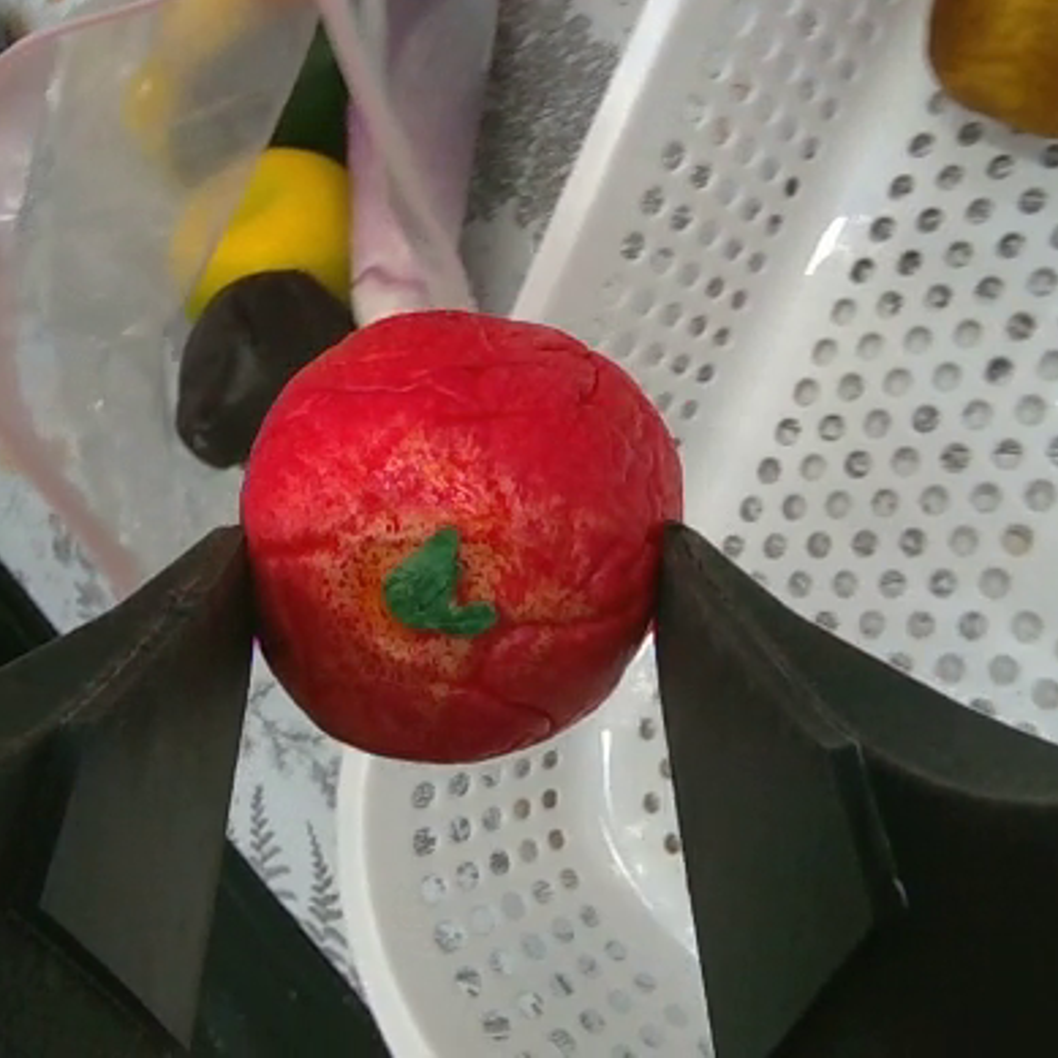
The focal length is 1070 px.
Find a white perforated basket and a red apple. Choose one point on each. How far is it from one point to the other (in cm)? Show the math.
White perforated basket: at (996, 390), depth ≈ 26.3 cm
Red apple: at (463, 485), depth ≈ 12.6 cm
Offset across the image ≈ 13.2 cm
Depth offset = 26.3 − 12.6 = 13.7 cm
Straight-line distance = √(offset across the image² + depth offset²) = √(13.2² + 13.7²) = 19.0 cm
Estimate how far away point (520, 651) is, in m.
0.126
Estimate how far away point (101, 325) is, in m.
0.232
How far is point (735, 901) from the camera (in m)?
0.101
